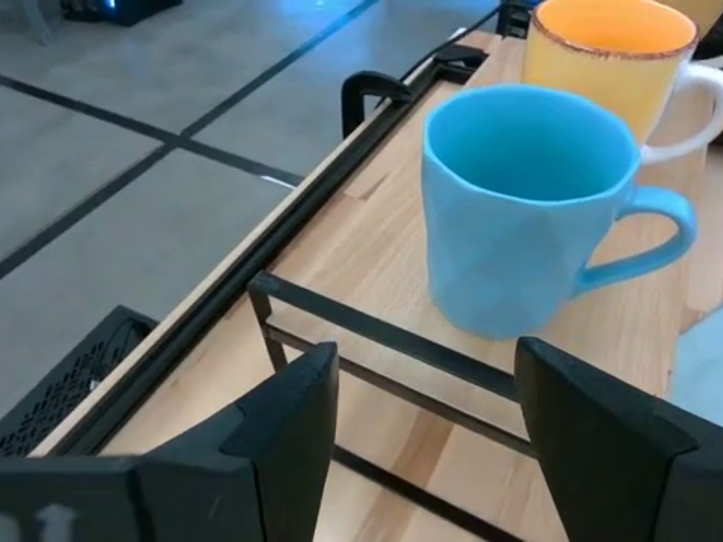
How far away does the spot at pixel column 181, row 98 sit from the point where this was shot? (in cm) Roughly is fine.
236
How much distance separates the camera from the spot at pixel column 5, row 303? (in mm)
1558
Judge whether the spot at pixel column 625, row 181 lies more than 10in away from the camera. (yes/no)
no
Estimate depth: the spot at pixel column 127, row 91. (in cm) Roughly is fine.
243
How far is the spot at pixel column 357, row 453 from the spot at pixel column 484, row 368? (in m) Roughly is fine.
0.19
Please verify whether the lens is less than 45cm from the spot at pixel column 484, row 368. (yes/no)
yes
